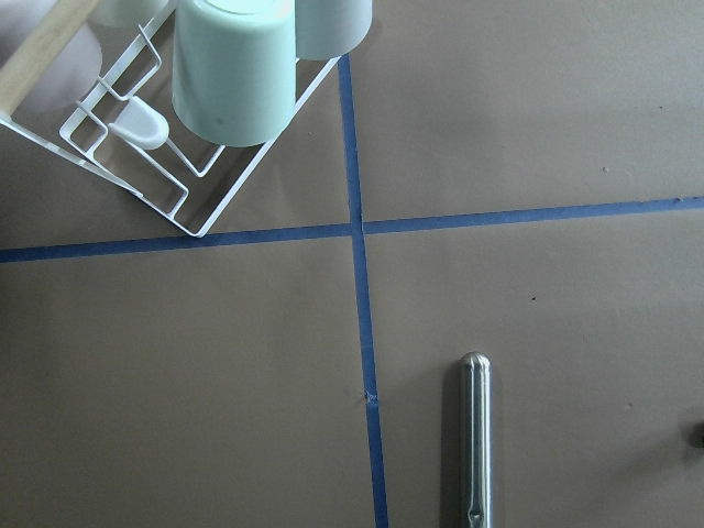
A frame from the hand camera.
Operator: How far into the scene is the spot at pixel (353, 59), counting from the camera?
(1) 177.3 centimeters
(2) 84.9 centimeters
(3) 40.7 centimeters
(4) 370.1 centimeters
Robot: (3) 40.7 centimeters
Operator: In this picture, how far from the camera is the spot at pixel (460, 479)?
(1) 39.6 centimeters
(2) 3.8 centimeters
(3) 18.1 centimeters
(4) 8.3 centimeters
Robot: (1) 39.6 centimeters
Operator: Out of the spot at pixel (194, 248) and the spot at pixel (343, 47), which is closer in?
(1) the spot at pixel (343, 47)
(2) the spot at pixel (194, 248)
Robot: (1) the spot at pixel (343, 47)
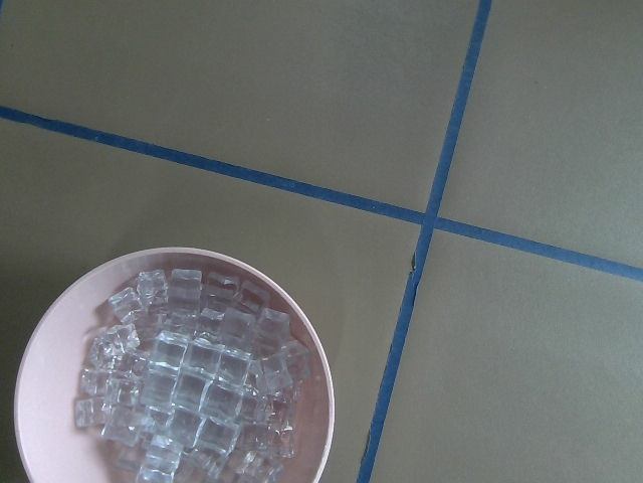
Operator: How far into the scene is the spot at pixel (174, 217), counting from the camera?
(1) 39.2 centimeters
(2) 58.8 centimeters
(3) 88.1 centimeters
(4) 132.0 centimeters
Robot: (1) 39.2 centimeters
Operator: In this picture, how far from the camera is the spot at pixel (407, 175)?
(1) 39.0 centimeters
(2) 65.7 centimeters
Robot: (1) 39.0 centimeters
Operator: Out of the spot at pixel (373, 221) and the spot at pixel (324, 391), which is closer in?
(1) the spot at pixel (324, 391)
(2) the spot at pixel (373, 221)
Robot: (1) the spot at pixel (324, 391)
